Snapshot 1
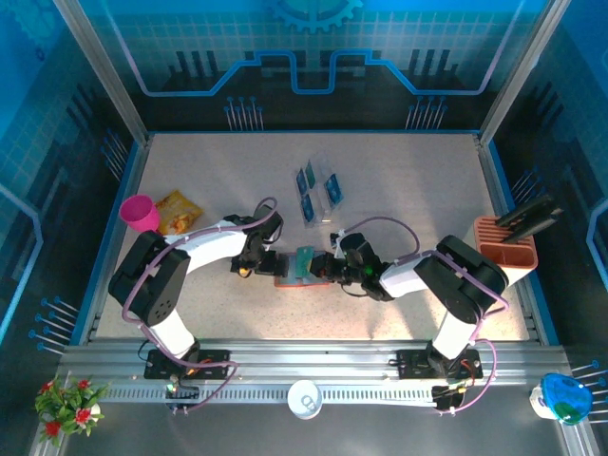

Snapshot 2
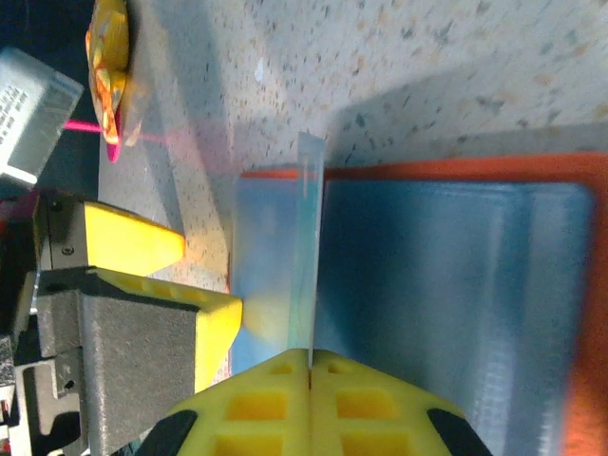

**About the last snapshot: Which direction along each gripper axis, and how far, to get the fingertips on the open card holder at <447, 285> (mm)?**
The move is 32 millimetres to the right, 22 millimetres up and 5 millimetres forward.

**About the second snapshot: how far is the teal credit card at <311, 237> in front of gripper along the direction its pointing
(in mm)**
41 millimetres from the fingertips.

